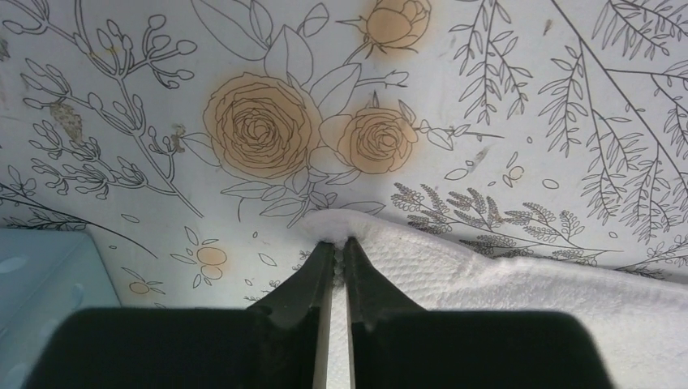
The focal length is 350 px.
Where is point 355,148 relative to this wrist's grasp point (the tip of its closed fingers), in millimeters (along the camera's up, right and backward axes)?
(38, 6, 20)

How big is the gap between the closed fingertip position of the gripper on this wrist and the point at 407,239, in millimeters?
30

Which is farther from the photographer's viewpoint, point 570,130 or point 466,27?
point 570,130

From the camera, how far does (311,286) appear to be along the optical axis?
91 millimetres

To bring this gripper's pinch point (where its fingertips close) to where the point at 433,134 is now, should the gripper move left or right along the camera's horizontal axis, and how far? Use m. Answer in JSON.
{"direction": "right", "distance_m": 0.035}

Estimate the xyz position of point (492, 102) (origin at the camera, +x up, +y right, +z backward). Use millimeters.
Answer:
(33, 51, -122)

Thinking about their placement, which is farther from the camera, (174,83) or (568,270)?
(568,270)

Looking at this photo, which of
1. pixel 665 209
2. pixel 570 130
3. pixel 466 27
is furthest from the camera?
pixel 665 209

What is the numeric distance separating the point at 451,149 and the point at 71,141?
0.450ft

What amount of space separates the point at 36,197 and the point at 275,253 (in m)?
0.095

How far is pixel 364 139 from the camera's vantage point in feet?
0.417

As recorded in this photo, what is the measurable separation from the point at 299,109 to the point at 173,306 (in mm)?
122

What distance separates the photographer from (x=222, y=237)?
14.9cm

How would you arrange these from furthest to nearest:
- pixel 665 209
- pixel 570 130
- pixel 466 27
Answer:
pixel 665 209, pixel 570 130, pixel 466 27

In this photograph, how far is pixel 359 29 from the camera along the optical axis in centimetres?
10.7

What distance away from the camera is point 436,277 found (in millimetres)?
163

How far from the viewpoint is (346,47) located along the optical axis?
0.110 metres

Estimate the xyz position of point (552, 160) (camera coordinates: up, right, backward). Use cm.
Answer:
(1.5, 8.1, -13.5)

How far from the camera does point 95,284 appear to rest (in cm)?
14.1

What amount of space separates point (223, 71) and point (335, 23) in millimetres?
39

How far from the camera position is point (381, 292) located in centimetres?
8.6

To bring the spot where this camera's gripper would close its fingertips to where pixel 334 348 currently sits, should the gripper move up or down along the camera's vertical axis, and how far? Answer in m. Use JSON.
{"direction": "down", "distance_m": 0.059}

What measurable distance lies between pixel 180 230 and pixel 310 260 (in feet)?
0.223

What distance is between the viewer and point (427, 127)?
12.6cm

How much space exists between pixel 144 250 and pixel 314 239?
74 mm

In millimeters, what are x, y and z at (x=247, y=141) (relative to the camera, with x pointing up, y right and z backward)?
(20, -35, -126)
